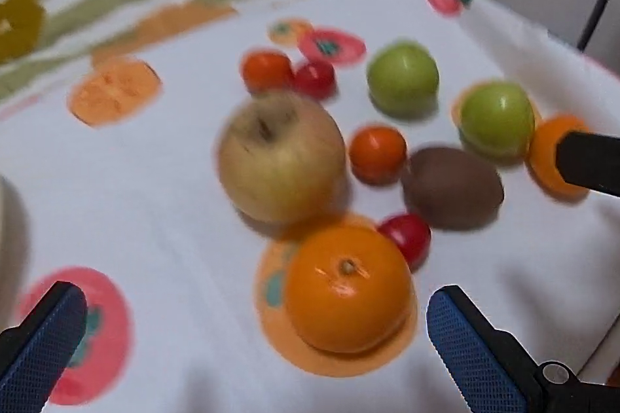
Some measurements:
Question: If a cover slid in from the right edge of the image, would the brown kiwi be hidden after or before the yellow-red apple?
Answer: before

Question: If I crop a thin strip at a time from the right side, which of the brown kiwi or the yellow-red apple stays in the picture longer?
Answer: the yellow-red apple

